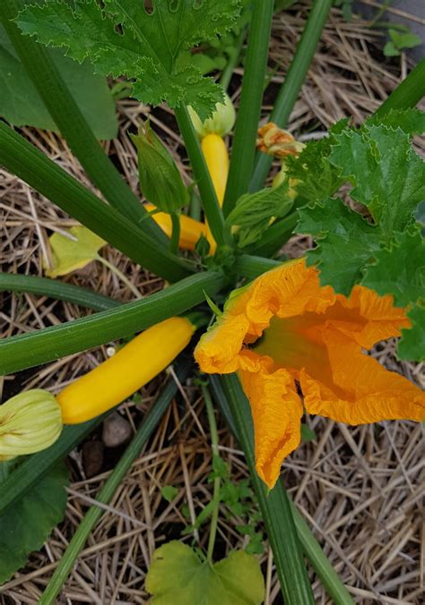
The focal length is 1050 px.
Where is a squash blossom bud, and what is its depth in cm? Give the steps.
Pixel: (159, 173)
Edges: (140, 127), (175, 212)
Size in the image = sqrt((175 - 140)**2 + (212 - 127)**2) = 92 px
Physical size ~ 6.7 cm
Distance from the camera = focal length * physical size / size in the image = 1050 * 6.7 / 92 = 76.5 cm
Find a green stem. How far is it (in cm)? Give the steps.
Pixel: (271, 505)
Edges: (228, 374), (303, 603)
Size in the image = sqrt((303 - 228)**2 + (603 - 374)**2) = 241 px
Physical size ~ 18.1 cm
Distance from the camera = focal length * physical size / size in the image = 1050 * 18.1 / 241 = 78.9 cm
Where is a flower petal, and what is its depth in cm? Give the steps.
Pixel: (273, 418)
Edges: (270, 360), (273, 486)
Size in the image = sqrt((273 - 270)**2 + (486 - 360)**2) = 126 px
Physical size ~ 8.0 cm
Distance from the camera = focal length * physical size / size in the image = 1050 * 8.0 / 126 = 66.7 cm
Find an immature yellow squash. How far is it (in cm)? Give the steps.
Pixel: (125, 370)
Edges: (62, 417), (191, 324)
Size in the image = sqrt((191 - 62)**2 + (417 - 324)**2) = 159 px
Physical size ~ 12.4 cm
Distance from the camera = focal length * physical size / size in the image = 1050 * 12.4 / 159 = 81.9 cm
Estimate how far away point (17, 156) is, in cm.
68.3
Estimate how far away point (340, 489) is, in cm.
97.2
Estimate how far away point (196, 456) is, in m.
0.97
